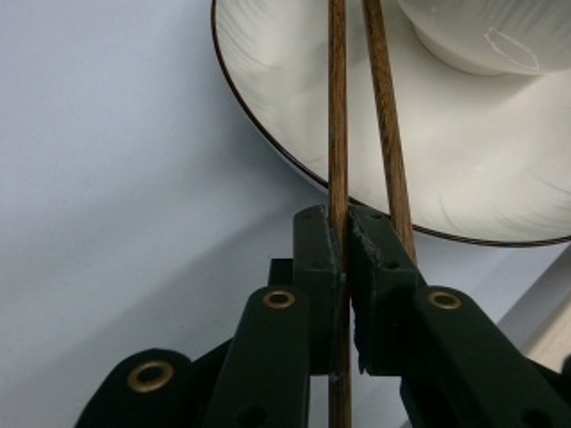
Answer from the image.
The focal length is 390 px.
Determine the distance from pixel (75, 289) to the white ribbed bowl at pixel (541, 31). Use a full sentence. -> The distance from pixel (75, 289) to the white ribbed bowl at pixel (541, 31) is 16.7 cm.
The white ribbed bowl at pixel (541, 31) or pixel (77, 220), farther from camera? Use a full sentence. -> Of the two, the white ribbed bowl at pixel (541, 31) and pixel (77, 220), the farther is pixel (77, 220).
What's the z-distance of pixel (18, 387) from the camera? Tell me briefly. -> The z-distance from the camera to pixel (18, 387) is 11.4 cm.
What distance separates pixel (170, 291) from the camera? Tell me briefly. -> The z-distance from the camera to pixel (170, 291) is 12.8 cm.
When you look at this picture and think about how far things are from the camera, which would you say is nearer, pixel (352, 163) or pixel (75, 289)? Use a full sentence. -> Between pixel (352, 163) and pixel (75, 289), the one closer to the camera is pixel (75, 289).
Camera-to-pixel (322, 77) range? Tell me briefly. -> The distance between the lens and pixel (322, 77) is 16.1 cm.
Please estimate how far pixel (352, 163) lies from pixel (170, 291). Use a full sentence. -> The direct distance between pixel (352, 163) and pixel (170, 291) works out to 8.0 cm.
